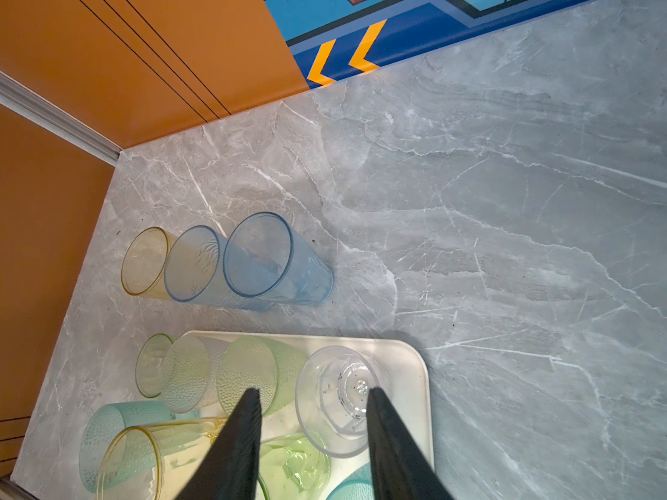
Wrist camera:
My fingers vs the tray at (398, 358): how far apart, left to right?
Right: 9.4 centimetres
How far ahead of the fingertips is the tray at (398, 358), measured along the gripper's pointing direction?
16.6 centimetres
